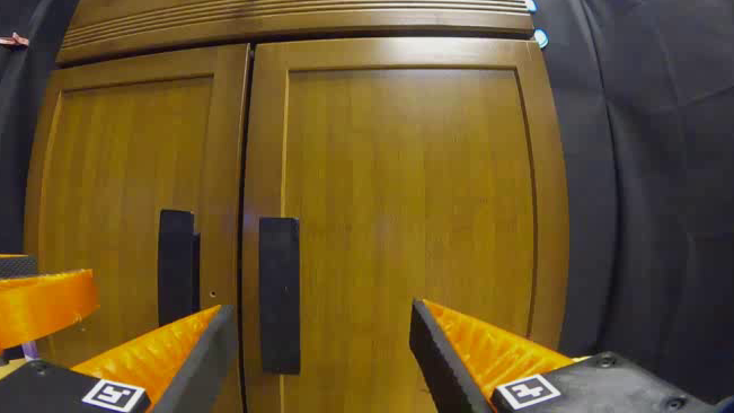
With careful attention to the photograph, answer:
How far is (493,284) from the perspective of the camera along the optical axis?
287 millimetres

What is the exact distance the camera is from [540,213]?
0.284 metres

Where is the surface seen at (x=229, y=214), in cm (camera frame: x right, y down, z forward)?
(-11.5, 1.1, 29.1)

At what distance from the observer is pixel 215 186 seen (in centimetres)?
29.2

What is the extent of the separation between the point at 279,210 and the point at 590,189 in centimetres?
97.3

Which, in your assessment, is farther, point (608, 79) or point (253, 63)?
point (608, 79)

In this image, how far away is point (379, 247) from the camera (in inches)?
11.45

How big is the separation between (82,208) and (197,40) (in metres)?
0.235

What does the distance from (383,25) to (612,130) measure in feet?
3.302

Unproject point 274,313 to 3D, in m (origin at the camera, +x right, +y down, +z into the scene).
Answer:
(-0.065, 0.092, 0.254)

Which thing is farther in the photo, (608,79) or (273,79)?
(608,79)

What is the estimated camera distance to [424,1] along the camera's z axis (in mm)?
301

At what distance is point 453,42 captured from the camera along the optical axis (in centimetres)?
29.7

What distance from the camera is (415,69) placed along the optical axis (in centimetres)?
29.8

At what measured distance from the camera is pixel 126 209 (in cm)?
29.1

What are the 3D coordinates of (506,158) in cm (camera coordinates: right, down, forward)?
(12.1, -4.2, 29.2)

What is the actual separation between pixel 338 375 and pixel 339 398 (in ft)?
0.098

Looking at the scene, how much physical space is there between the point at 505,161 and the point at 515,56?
0.380ft

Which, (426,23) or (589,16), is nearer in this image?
(426,23)

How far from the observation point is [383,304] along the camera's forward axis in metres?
0.289

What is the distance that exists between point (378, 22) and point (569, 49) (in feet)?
3.310
